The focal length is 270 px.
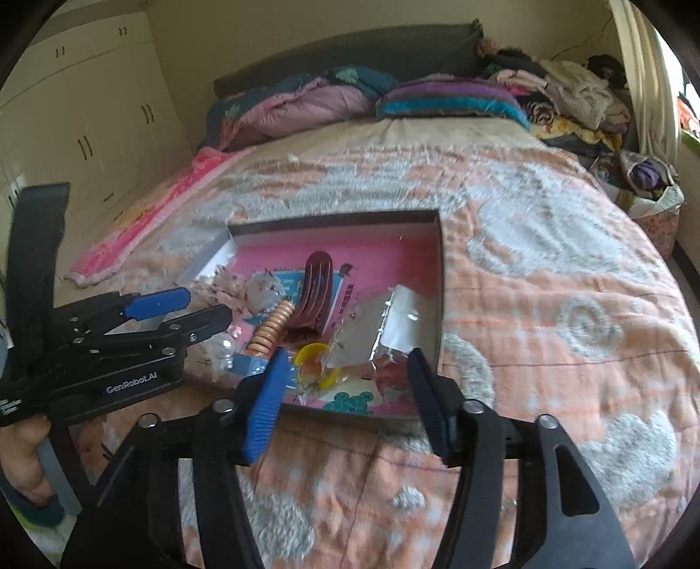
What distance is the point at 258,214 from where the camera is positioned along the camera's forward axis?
0.454m

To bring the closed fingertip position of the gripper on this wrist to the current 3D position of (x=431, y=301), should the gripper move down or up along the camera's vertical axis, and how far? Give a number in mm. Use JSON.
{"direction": "up", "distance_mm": 24}

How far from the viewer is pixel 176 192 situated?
0.783m

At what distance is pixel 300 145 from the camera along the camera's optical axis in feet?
2.917

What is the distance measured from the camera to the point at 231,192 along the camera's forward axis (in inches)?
23.79

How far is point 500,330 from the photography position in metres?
0.189

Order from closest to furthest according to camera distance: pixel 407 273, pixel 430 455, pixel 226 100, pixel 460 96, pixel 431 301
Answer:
1. pixel 430 455
2. pixel 431 301
3. pixel 407 273
4. pixel 460 96
5. pixel 226 100

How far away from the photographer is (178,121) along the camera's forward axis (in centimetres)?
204.2

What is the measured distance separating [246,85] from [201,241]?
6.779 feet

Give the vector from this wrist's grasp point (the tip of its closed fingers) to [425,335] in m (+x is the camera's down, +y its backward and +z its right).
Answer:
(-0.002, -0.052, 0.054)

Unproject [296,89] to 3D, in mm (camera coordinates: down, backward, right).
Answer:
(-979, -1057, -256)

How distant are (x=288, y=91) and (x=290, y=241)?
115.3 centimetres

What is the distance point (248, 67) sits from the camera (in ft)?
5.112

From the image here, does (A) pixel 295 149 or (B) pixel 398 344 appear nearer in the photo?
(B) pixel 398 344

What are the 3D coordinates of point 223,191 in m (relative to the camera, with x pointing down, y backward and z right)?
(-0.256, -0.637, -0.335)

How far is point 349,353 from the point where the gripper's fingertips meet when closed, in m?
0.045

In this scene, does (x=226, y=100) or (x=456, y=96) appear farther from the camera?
(x=226, y=100)

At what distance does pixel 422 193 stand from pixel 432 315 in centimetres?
25.8

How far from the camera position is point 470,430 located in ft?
0.212

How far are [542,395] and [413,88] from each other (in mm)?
1139

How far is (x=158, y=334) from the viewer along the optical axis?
0.110 meters

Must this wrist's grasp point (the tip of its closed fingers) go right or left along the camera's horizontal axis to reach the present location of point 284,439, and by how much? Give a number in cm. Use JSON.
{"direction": "left", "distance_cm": 4.8}

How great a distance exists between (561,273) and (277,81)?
2241 millimetres

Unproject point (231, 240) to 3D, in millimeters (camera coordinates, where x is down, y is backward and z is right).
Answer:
(-70, -378, -177)

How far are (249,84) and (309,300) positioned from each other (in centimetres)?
231.1

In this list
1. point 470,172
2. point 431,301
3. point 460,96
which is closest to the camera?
point 431,301

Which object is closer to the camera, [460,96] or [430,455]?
[430,455]
